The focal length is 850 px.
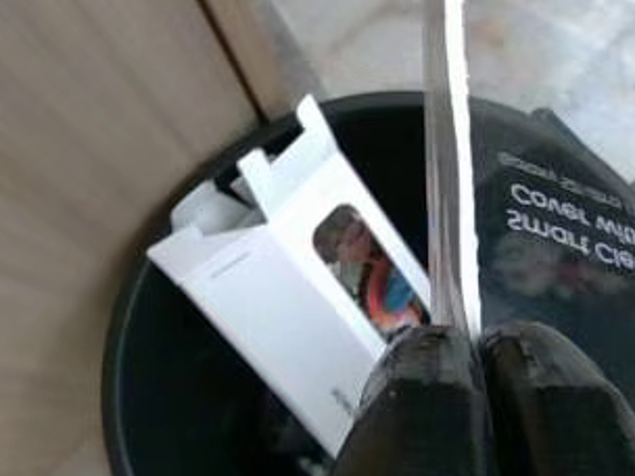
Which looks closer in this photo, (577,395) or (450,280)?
(577,395)

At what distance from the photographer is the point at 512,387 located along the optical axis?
7.4 cm

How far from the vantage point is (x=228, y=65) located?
1.320ft

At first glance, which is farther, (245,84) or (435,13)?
(245,84)

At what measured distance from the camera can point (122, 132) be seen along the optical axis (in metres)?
0.38

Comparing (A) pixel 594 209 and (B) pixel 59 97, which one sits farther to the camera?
(B) pixel 59 97

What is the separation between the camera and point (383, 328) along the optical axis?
0.45 metres

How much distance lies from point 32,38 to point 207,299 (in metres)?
0.16

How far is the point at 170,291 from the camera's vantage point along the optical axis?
0.45m

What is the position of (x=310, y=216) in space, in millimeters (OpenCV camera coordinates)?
(-3, -11, 424)

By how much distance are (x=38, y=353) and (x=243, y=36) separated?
20.7cm

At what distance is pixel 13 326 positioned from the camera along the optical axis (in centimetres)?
42.5

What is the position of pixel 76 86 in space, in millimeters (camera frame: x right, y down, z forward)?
(-89, -56, 332)

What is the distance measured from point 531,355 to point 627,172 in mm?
85

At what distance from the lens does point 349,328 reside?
44.2 centimetres

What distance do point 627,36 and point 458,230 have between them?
88mm

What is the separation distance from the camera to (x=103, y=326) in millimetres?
508

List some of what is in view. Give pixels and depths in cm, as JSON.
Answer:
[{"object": "white carton", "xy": [289, 307], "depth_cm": 43.3}]
